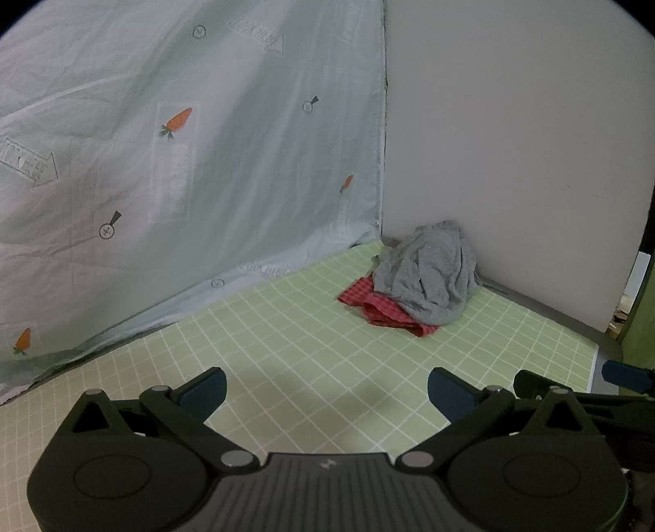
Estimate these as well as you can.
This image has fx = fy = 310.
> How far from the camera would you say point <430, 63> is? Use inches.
Its depth is about 21.6 in.
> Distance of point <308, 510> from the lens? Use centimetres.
Close to 4.6 cm.
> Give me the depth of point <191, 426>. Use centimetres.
About 7.1 cm from the camera.
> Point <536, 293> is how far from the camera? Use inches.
It's 23.2 in away.
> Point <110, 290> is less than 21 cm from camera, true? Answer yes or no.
no
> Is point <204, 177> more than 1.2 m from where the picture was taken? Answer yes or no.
no
